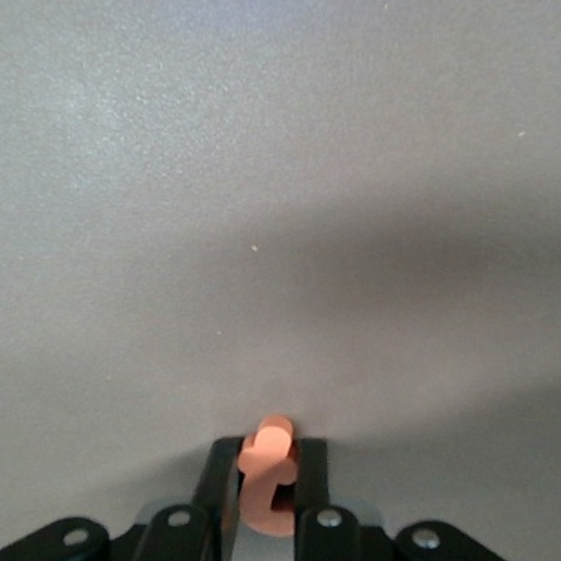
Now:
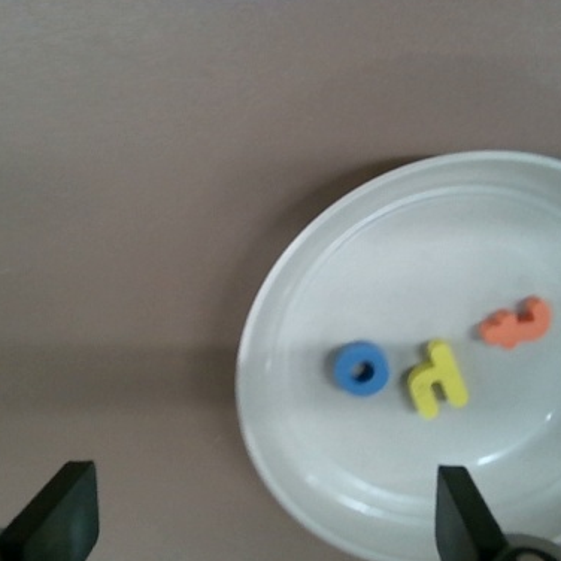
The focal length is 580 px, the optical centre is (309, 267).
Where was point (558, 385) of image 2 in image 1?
out of view
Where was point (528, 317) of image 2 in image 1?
out of view
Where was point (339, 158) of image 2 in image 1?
out of view
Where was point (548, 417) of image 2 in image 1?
out of view
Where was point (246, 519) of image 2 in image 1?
out of view
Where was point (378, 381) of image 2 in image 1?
out of view
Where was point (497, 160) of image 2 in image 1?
out of view
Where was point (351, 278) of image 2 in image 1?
out of view
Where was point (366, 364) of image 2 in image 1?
out of view
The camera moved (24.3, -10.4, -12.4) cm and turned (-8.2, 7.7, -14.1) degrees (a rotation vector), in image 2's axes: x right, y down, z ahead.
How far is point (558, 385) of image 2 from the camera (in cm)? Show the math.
Same point in image 1: out of view, so can't triangulate
Depth ≈ 27.4 cm
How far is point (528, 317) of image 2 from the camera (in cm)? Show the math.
Same point in image 1: out of view, so can't triangulate
Depth ≈ 26.1 cm
